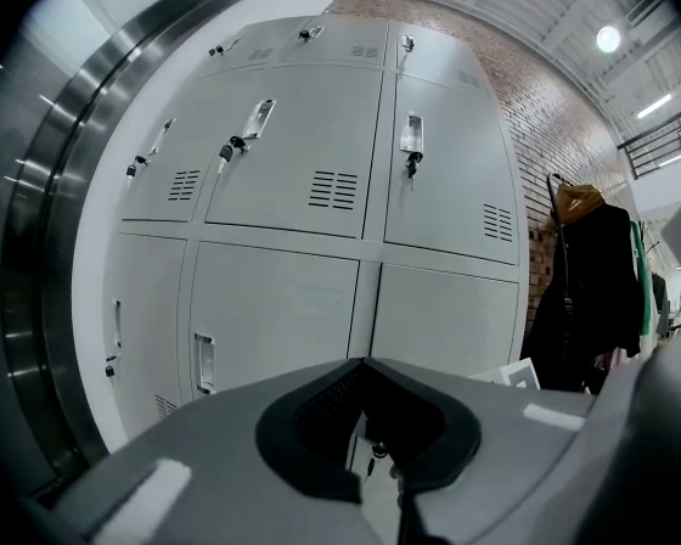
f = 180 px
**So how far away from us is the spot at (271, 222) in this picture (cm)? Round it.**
Close to 26 centimetres.

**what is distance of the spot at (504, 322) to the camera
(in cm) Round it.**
Maybe 24 centimetres.

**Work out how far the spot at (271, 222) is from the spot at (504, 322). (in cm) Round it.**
About 41 centimetres.

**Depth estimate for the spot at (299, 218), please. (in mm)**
It's roughly 260 millimetres from the lens.

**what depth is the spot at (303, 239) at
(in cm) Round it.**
Roughly 26 centimetres from the viewpoint.

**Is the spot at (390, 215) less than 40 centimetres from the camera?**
yes

